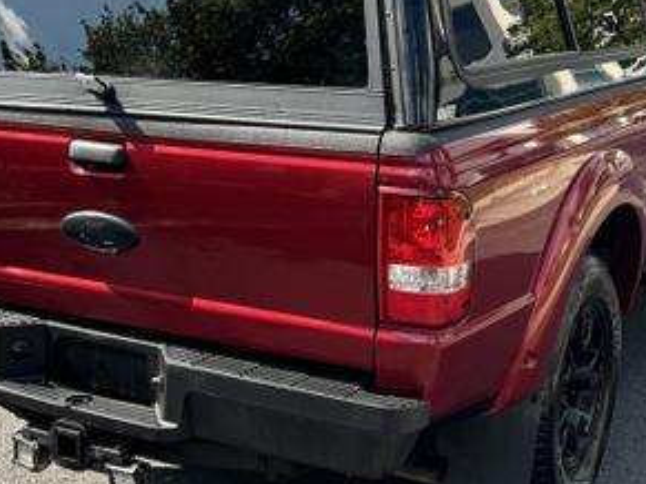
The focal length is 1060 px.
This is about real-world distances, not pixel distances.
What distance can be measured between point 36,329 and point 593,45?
2107mm

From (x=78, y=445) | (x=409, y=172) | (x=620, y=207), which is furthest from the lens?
(x=620, y=207)

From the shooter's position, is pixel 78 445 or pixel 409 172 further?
pixel 78 445

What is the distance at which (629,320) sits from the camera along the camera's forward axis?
5.32 m

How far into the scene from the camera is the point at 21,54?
3146 mm

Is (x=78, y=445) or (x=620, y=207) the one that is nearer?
(x=78, y=445)

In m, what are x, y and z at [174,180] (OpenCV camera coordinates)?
(-0.38, -0.16, 2.72)

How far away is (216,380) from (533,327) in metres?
0.89

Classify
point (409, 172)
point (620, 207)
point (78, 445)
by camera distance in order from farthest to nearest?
point (620, 207) → point (78, 445) → point (409, 172)

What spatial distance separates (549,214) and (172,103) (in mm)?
1105

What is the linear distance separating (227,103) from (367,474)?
99 cm

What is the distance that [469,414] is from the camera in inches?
112

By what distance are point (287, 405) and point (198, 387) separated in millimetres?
251

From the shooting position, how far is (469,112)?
2.69 metres

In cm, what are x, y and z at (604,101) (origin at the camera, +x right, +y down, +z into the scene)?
(94, -47, 355)

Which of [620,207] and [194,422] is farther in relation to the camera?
[620,207]

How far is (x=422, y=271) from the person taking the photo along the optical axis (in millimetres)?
2497

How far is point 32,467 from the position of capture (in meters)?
3.02

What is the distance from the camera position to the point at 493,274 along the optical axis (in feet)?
8.91

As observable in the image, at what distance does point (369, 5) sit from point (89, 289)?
111cm

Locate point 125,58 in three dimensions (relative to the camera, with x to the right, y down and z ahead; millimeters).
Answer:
(-559, -519, 2975)

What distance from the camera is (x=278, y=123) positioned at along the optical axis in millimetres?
2612

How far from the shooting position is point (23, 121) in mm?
2959
